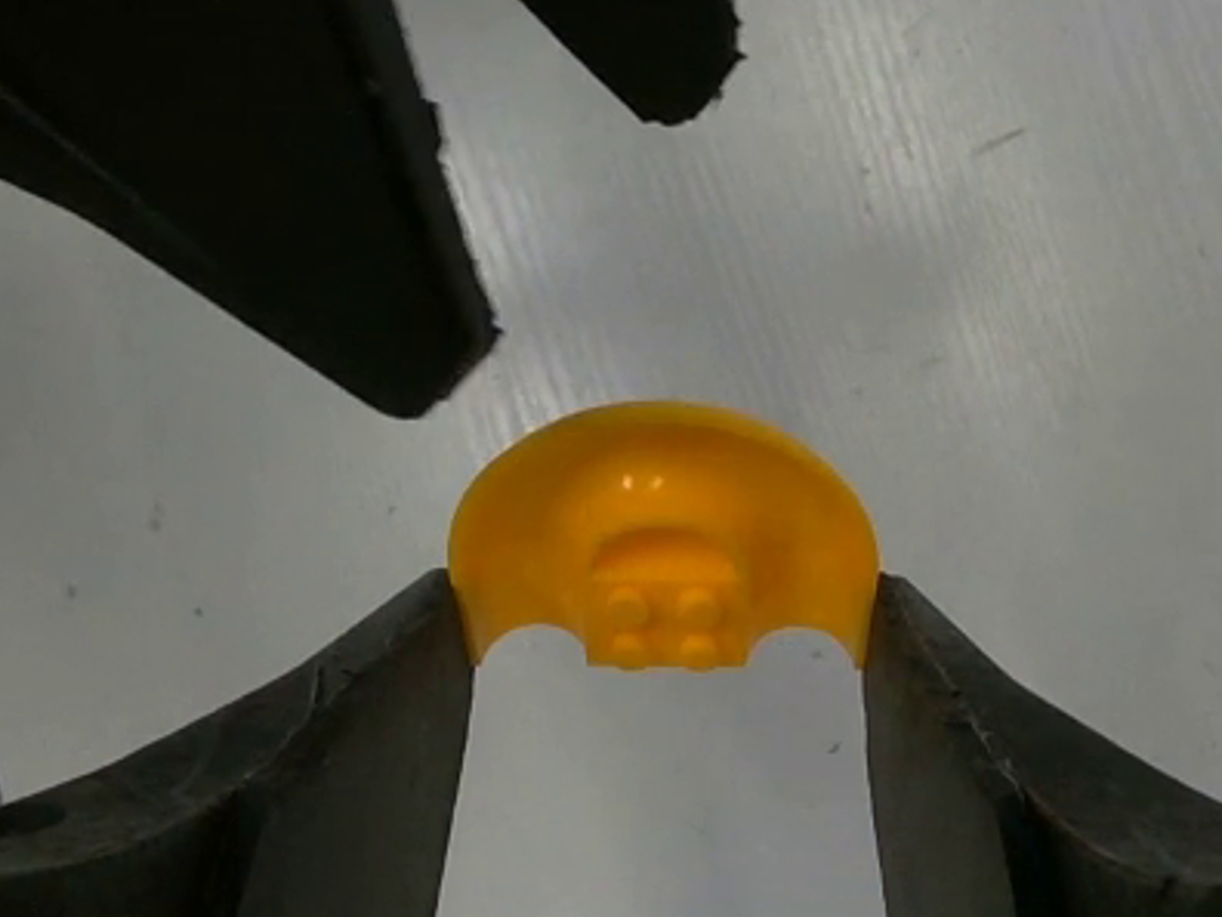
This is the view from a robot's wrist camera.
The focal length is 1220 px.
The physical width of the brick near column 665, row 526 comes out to 4.7 centimeters.
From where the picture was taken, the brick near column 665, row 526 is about 13.0 centimeters away.
